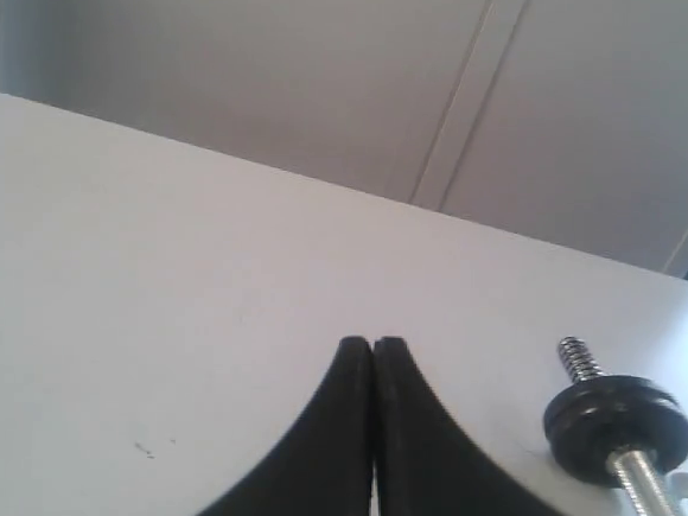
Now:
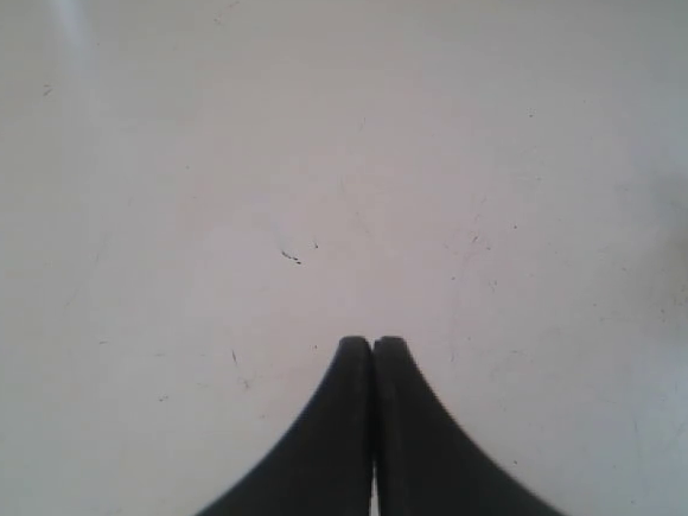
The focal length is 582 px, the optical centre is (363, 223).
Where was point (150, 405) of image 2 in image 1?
out of view
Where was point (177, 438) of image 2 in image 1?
out of view
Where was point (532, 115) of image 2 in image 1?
[399, 327]
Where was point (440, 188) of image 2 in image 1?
[307, 390]
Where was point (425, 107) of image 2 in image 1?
[307, 304]
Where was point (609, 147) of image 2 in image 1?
[459, 369]
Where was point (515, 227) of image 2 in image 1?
hidden
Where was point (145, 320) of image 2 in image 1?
out of view
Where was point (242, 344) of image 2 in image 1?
out of view
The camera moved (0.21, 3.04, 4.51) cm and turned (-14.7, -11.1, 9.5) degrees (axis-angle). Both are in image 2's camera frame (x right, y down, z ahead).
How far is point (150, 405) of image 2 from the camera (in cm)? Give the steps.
Same point in image 1: out of view, so can't triangulate
Estimated depth: about 24.6 cm
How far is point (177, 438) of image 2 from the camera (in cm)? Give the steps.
Same point in image 1: out of view, so can't triangulate
Estimated depth: about 23.6 cm
